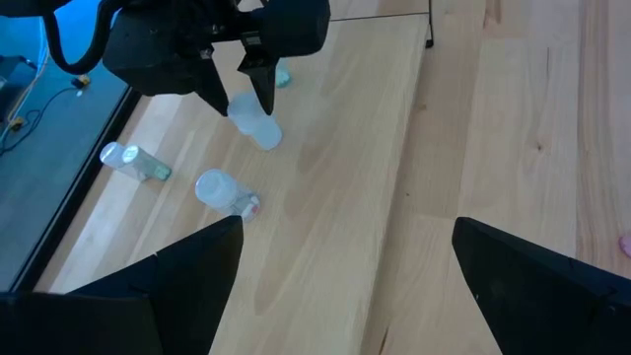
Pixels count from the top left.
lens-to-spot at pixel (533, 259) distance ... 7.2 cm
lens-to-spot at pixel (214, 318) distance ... 8.7 cm
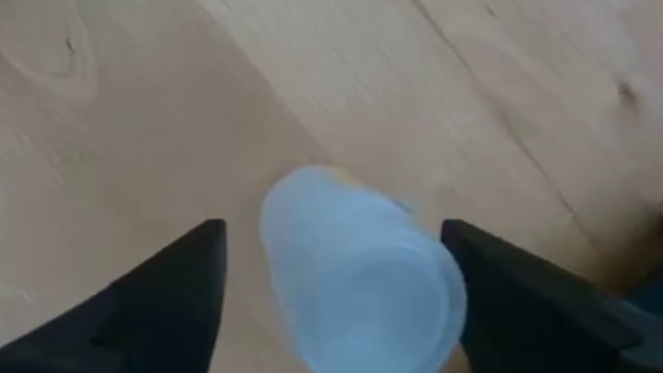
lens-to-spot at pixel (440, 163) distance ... 15.2 cm
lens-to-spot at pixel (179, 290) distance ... 7.0 cm
